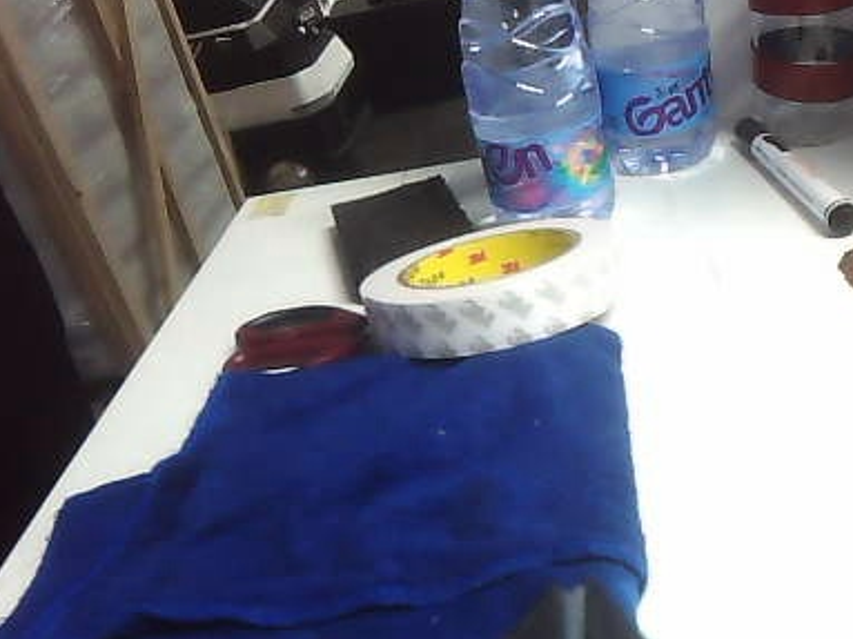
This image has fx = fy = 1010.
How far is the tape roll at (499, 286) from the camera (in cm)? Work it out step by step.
True size ≈ 11.1 cm
Edge pixels: (370, 320), (614, 259)
Apparent size = √((614 − 370)² + (320 − 259)²) = 252 px
Distance = focal length × true size / apparent size = 1010 × 11.1 / 252 = 44.5 cm
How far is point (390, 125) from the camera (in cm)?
311.3
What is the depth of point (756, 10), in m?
0.59
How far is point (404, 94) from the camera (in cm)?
336.0
